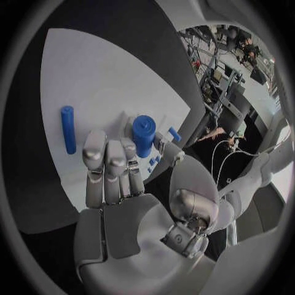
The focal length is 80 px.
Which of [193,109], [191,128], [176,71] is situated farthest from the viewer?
[191,128]

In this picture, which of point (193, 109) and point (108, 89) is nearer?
point (108, 89)

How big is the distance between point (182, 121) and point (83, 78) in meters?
0.319

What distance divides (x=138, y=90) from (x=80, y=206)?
34.0 cm

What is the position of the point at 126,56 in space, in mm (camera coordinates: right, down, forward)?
(-23, -87, 75)

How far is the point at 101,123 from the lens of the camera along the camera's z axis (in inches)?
4.42

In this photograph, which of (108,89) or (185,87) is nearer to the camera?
(108,89)

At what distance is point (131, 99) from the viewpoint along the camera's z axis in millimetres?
119

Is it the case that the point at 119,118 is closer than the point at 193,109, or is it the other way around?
the point at 119,118

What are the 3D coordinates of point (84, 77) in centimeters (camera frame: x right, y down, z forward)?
(-6.6, -6.1, 6.3)

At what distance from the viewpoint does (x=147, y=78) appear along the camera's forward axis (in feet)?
0.363

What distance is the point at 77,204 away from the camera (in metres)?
0.189

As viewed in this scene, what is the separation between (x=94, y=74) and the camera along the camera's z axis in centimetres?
6.8

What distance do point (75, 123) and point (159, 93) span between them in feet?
0.477

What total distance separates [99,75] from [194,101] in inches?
12.47

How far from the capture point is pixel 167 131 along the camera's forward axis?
0.253 meters

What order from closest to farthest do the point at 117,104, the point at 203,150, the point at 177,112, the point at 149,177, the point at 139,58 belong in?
the point at 139,58 < the point at 117,104 < the point at 177,112 < the point at 149,177 < the point at 203,150

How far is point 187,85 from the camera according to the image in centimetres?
18.1

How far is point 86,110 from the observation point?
8.6cm

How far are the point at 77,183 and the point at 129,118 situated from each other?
0.554ft

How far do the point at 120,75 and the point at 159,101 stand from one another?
0.092 meters

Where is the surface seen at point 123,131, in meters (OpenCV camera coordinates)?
(-0.040, -0.023, 0.147)

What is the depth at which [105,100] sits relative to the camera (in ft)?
0.313
